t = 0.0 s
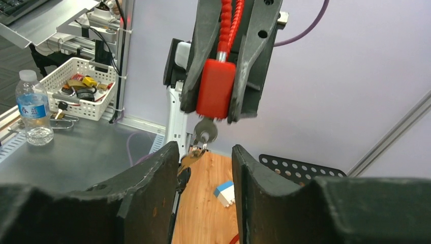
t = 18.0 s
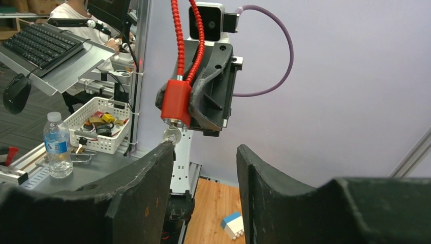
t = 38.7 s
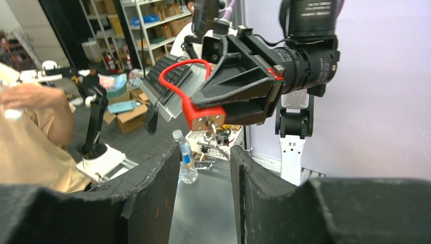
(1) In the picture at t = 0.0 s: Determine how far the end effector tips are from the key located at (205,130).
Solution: 2.2 centimeters
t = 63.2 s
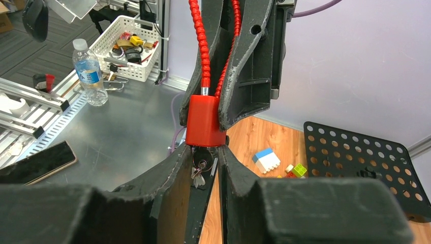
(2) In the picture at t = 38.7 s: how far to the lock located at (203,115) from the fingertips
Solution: 4.3 centimeters
